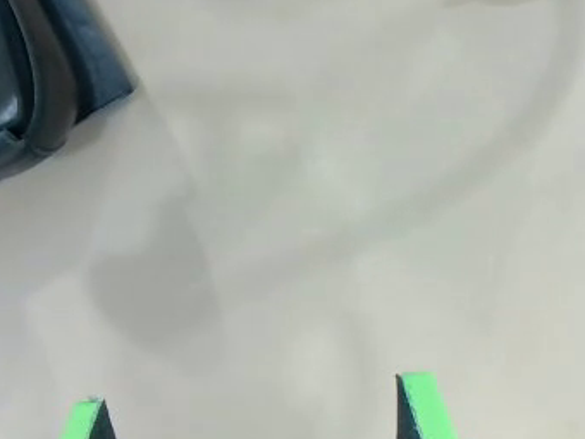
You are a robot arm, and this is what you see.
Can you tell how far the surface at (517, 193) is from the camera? 394 mm
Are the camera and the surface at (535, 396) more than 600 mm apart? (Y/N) N
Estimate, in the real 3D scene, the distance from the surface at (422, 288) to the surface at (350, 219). 65 mm
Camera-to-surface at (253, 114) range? 368 mm
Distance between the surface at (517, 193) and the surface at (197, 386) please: 241 mm
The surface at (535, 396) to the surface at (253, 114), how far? 274 mm
